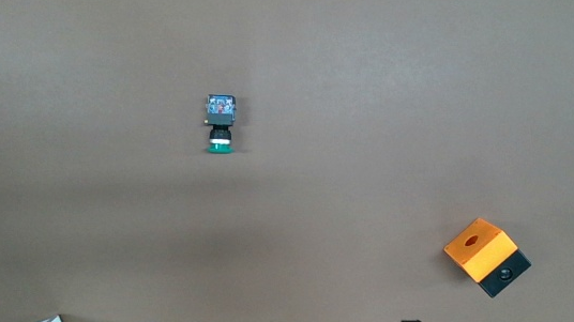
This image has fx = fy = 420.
Input: Let's figure out how wide the orange block is. Tell me briefly.
Output: For the orange block, the width is 7 cm.
